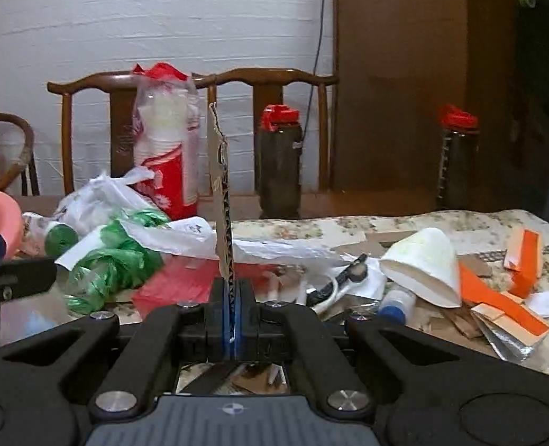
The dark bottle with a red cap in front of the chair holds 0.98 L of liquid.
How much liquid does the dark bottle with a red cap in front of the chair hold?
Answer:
It holds 0.98 L of liquid.
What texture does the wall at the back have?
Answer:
The wall is pale and shows a brick pattern.
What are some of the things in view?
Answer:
Plastic bags, bottles, a white cup, cardboard, wooden chairs
Tell me how far into the scene pixel (144, 119) sits, measured from the camera. A rough figure will do. Spell it out.
Answer:
Fifty-nine centimetres
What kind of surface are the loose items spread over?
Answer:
A cluttered tabletop
